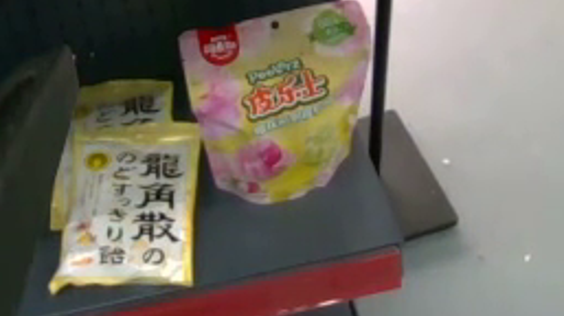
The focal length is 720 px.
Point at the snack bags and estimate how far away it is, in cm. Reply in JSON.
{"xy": [132, 207], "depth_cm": 71.3}
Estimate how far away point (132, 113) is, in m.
0.804
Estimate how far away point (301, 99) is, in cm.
67.9
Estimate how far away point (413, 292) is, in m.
1.281
